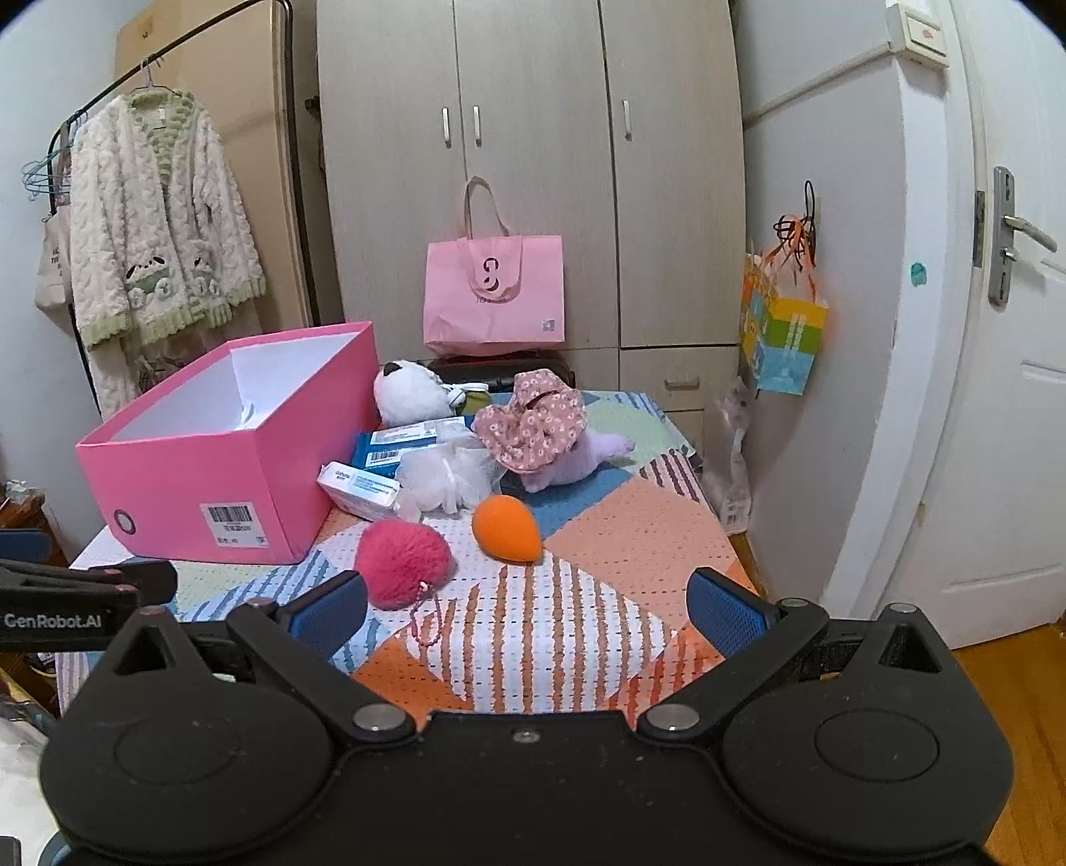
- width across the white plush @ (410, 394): 7 centimetres
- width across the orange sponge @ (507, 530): 4 centimetres
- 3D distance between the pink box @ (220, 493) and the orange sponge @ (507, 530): 20 centimetres
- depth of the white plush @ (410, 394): 45 centimetres
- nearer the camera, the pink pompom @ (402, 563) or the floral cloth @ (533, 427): the pink pompom
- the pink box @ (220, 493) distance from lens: 30 centimetres
